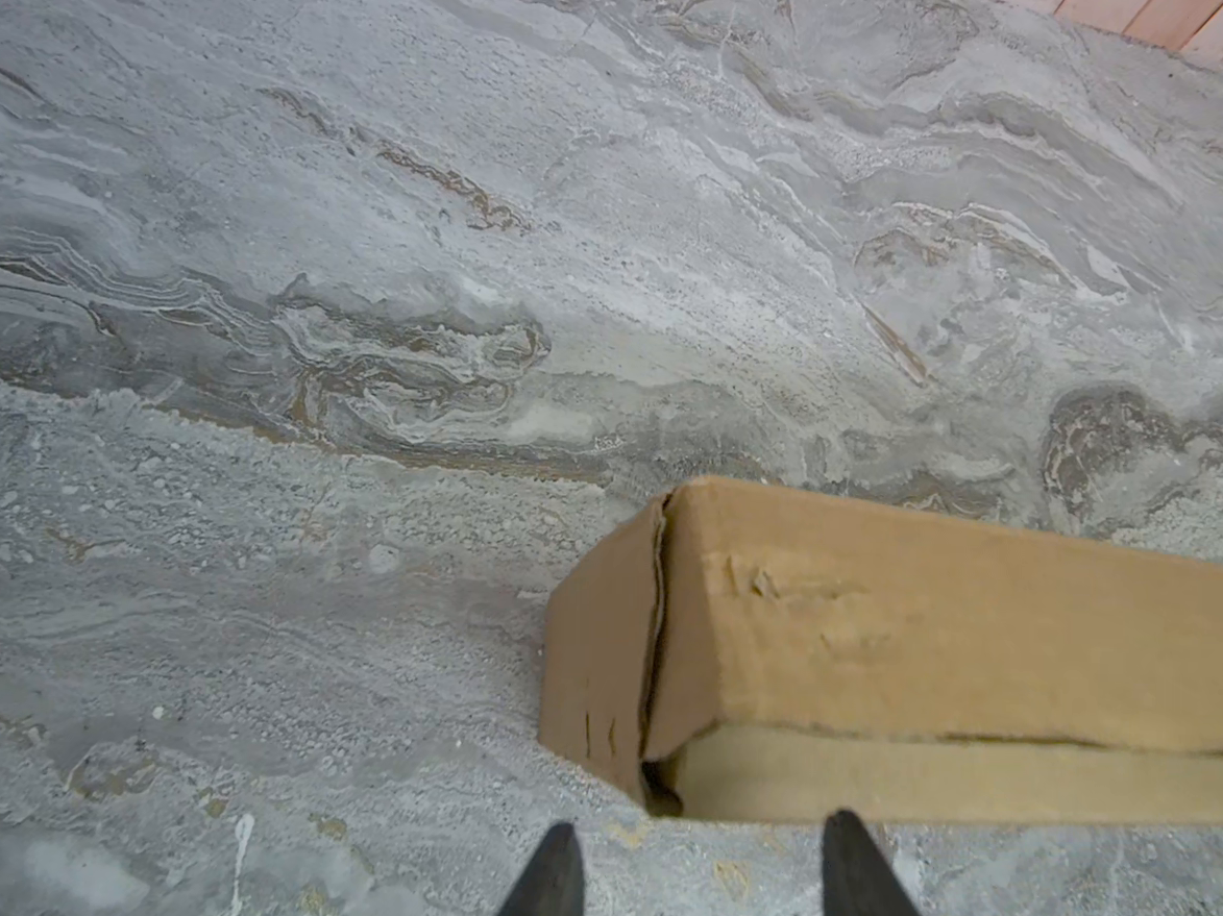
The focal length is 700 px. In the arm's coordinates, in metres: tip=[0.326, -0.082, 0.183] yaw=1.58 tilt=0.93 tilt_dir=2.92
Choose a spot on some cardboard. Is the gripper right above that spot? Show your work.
Cardboard: at (1025, 698)
Going straight down, the gripper lands at: (545, 821)
Offset right in the image ~ 0.050 m
Offset up in the image ~ 0.020 m
Image right, in the arm's axes = (cos(yaw), sin(yaw)) = (cos(1.58), sin(1.58)) = (-0.009, 1.000)
Image up, in the arm's axes = (-sin(yaw), cos(yaw)) = (-1.000, -0.009)
Move = offset right * image right + offset up * image up = 0.050 * (-0.009, 1.000) + 0.020 * (-1.000, -0.009) = (-0.020, 0.050) m
Target = tip + move = (0.326, -0.082) + (-0.020, 0.050) = (0.306, -0.032) m
Length of the move = sqrt((-0.020)**2 + 0.050**2) = 0.054 m
Lined up (within 0.02 m)? 0.054 >= 0.02, so no
